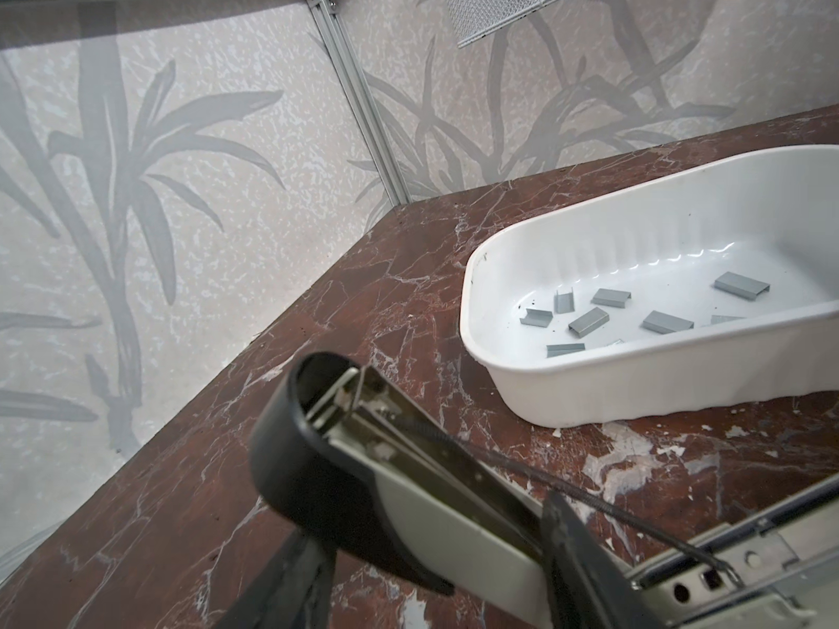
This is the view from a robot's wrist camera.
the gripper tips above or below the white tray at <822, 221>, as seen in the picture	below
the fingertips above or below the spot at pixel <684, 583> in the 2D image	above
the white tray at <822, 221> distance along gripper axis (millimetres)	162
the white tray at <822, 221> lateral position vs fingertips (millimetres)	249 to the right
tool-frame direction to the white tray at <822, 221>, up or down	up
